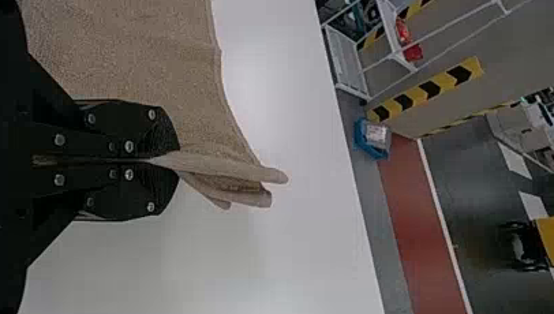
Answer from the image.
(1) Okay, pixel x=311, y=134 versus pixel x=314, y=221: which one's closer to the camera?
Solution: Pixel x=314, y=221
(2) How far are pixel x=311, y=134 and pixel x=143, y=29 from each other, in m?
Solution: About 0.248 m
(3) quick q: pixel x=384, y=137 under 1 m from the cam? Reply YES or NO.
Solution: NO
